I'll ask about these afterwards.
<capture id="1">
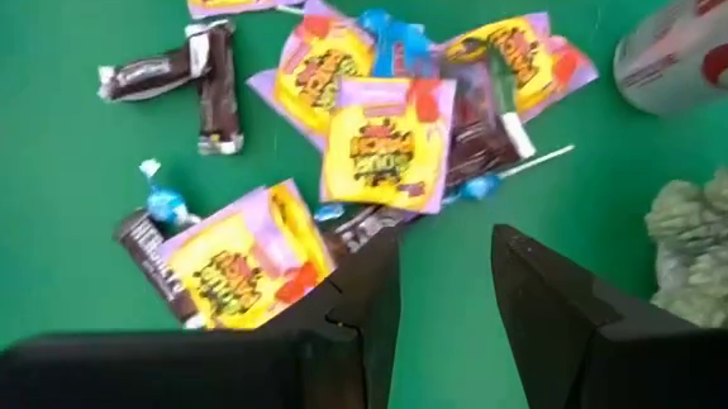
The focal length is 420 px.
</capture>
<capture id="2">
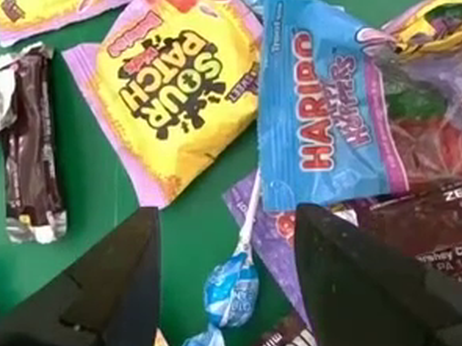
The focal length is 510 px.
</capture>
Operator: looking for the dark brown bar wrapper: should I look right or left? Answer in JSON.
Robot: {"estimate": "left"}
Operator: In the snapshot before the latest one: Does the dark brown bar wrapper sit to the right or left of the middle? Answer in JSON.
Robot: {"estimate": "left"}
